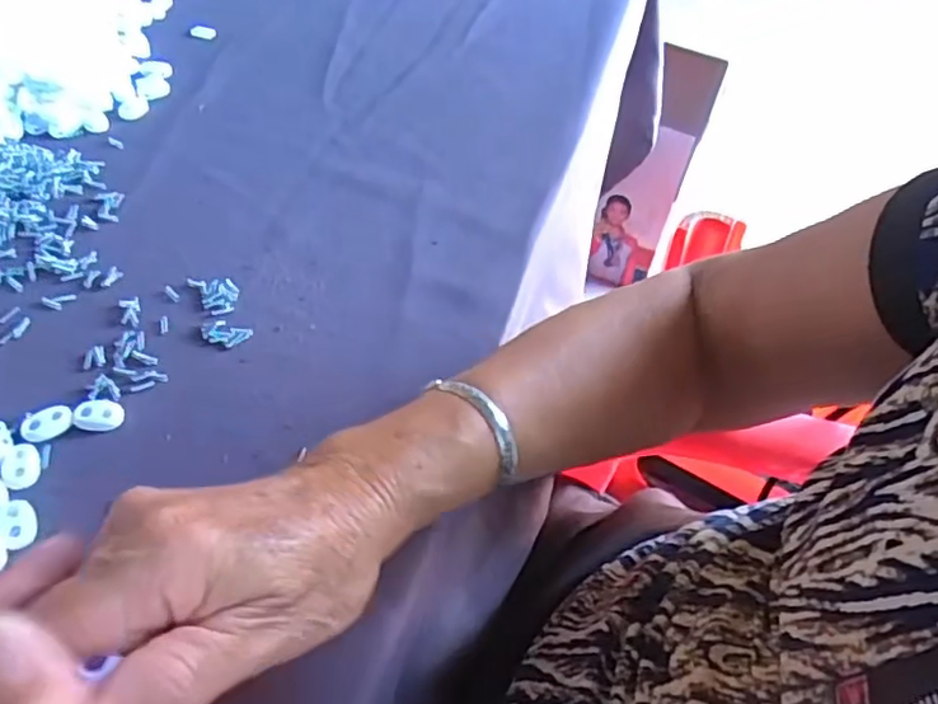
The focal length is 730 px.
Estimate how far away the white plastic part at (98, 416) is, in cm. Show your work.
Endpoints: (72, 416), (125, 416)
Actual size ≈ 2.5 cm
Size in the image = 125 − 72 = 53 px
Distance = focal length × actual size ÷ size in the image = 730 × 2.5 ÷ 53 = 34.4 cm
